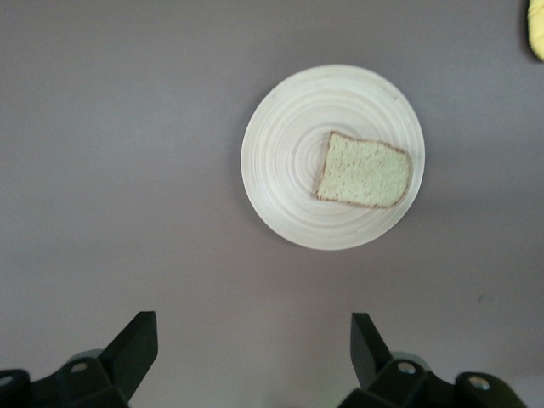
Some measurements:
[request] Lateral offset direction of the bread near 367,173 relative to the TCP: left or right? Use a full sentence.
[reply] To grasp the bread near 367,173, the jaws have to slide right.
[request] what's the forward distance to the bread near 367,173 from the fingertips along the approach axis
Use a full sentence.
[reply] To be level with the bread near 367,173, the gripper must still advance 392 millimetres.
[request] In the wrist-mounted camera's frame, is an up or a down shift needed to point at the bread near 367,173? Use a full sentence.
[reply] In this camera frame, the fingers aim at the bread near 367,173 once they move up.
